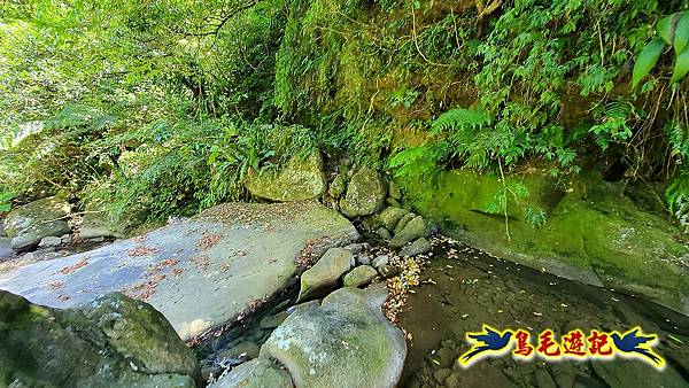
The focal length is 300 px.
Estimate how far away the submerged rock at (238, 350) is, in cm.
257.8
